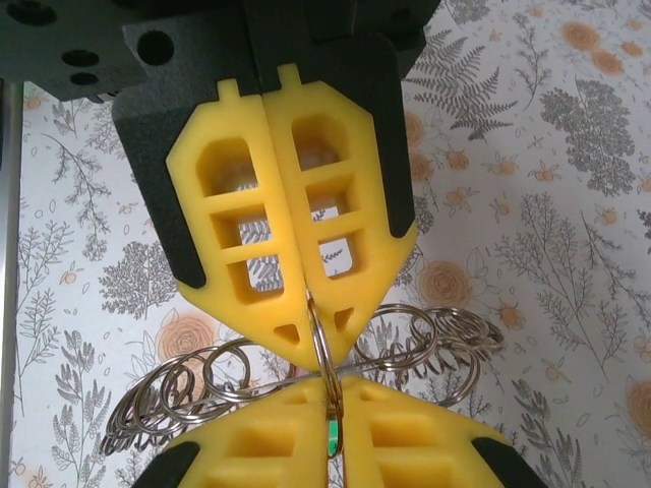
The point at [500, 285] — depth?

It's roughly 309 millimetres from the lens.

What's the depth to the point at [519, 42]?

About 408 millimetres from the camera.

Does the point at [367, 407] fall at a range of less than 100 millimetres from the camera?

Yes

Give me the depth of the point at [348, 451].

61 millimetres.

